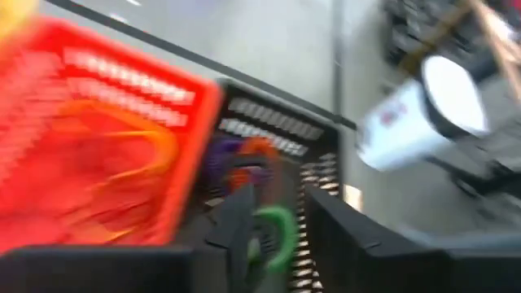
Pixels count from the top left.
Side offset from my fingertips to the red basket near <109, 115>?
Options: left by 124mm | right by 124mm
left by 124mm
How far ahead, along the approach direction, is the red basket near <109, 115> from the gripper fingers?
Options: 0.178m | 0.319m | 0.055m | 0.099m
0.099m
